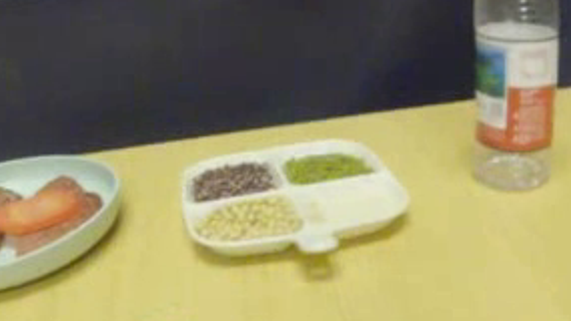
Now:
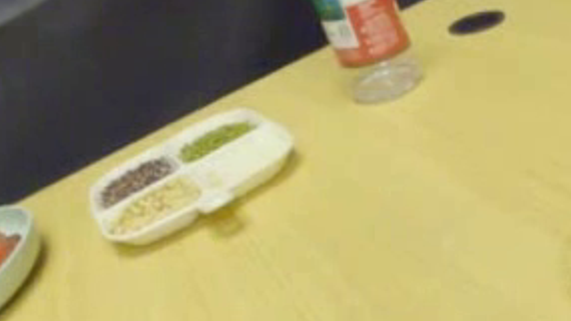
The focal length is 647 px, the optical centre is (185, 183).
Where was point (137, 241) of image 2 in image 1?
[220, 250]
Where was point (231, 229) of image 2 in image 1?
[320, 273]
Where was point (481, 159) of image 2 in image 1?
out of view
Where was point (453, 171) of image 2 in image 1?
[551, 286]
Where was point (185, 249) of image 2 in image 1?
[267, 276]
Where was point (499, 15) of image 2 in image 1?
out of view
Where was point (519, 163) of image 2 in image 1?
out of view
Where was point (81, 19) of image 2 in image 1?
out of view
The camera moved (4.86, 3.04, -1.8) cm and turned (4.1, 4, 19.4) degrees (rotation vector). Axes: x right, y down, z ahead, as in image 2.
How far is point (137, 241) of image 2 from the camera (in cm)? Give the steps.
Match in image 1: (220, 250)
Lens distortion: too large to triangulate
Depth ≈ 45.0 cm
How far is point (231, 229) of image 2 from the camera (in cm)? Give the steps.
Match in image 1: (320, 273)
Lens distortion: too large to triangulate
Depth ≈ 42.7 cm
